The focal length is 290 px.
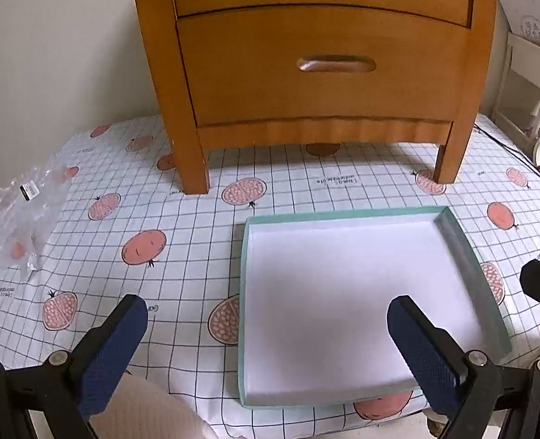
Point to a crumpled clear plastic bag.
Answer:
[12,217]

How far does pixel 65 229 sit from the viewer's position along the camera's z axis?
0.423 metres

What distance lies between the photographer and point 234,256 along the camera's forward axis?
370 mm

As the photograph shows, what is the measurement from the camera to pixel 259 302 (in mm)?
319

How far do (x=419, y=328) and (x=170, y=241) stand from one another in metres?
0.368

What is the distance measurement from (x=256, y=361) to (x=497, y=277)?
347 mm

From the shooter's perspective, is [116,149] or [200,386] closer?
[200,386]

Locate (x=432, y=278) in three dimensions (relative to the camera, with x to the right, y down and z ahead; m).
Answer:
(0.209, 0.076, 0.319)

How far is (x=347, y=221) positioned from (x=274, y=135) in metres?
0.157

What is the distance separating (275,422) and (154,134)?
0.628 meters

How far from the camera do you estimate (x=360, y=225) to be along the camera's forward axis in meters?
0.383

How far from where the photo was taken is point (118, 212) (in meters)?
0.442

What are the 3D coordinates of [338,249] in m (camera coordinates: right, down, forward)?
(0.088, 0.040, 0.362)

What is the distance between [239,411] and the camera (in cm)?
23.4

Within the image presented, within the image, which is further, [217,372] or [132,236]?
[132,236]

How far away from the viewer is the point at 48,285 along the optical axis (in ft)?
1.109

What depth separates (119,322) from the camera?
86mm

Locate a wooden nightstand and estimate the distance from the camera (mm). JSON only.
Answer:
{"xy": [313, 92], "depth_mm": 340}

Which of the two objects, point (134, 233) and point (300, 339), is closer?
point (300, 339)
